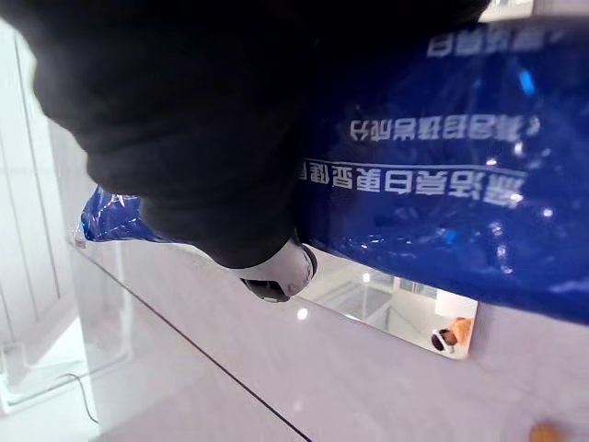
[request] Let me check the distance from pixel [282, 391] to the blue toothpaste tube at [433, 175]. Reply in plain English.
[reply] approx 386 millimetres
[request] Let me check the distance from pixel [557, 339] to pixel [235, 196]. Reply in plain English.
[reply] approx 237 millimetres
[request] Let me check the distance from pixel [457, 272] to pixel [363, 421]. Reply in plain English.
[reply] approx 300 millimetres
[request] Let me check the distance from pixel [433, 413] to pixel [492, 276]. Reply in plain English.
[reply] approx 252 millimetres
